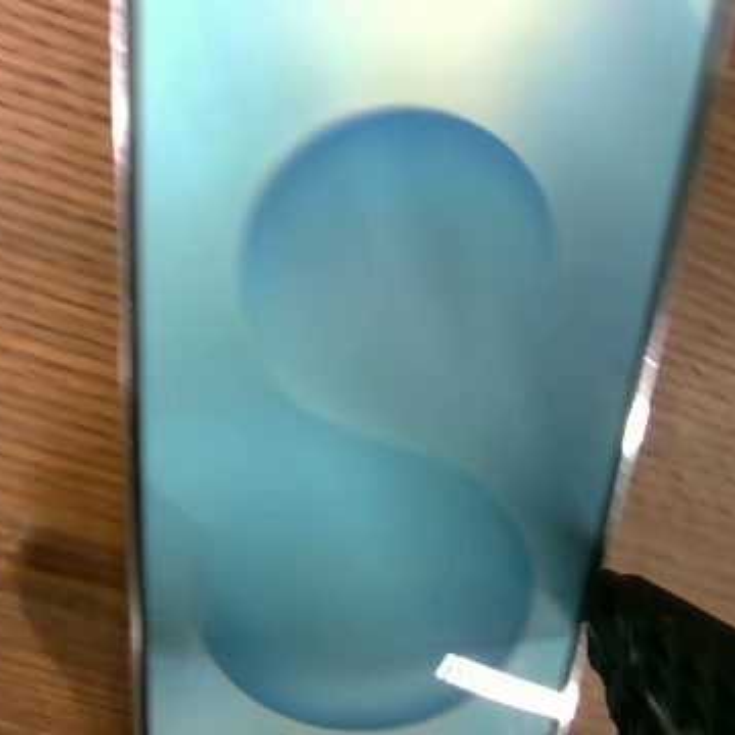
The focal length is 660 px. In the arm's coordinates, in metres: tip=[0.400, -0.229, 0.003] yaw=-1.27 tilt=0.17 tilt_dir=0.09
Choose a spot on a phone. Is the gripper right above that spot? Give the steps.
Phone: at (401, 368)
Where the gripper would land: (290, 592)
Error right in the image ~ 0.015 m
Error up in the image ~ 0.034 m
Image right, in the arm's axes = (cos(yaw), sin(yaw)) = (cos(-1.27), sin(-1.27)) = (0.296, -0.955)
Image up, in the arm's axes = (-sin(yaw), cos(yaw)) = (0.955, 0.296)
Move = error right * image right + error up * image up = 0.015 * (0.296, -0.955) + 0.034 * (0.955, 0.296) = (0.037, -0.004) m
New position = tip + move = (0.400, -0.229) + (0.037, -0.004) = (0.437, -0.233) m
Length of the move = sqrt(0.037**2 + (-0.004)**2) = 0.037 m
Lined up (within 0.02 m)? 0.037 >= 0.02, so no
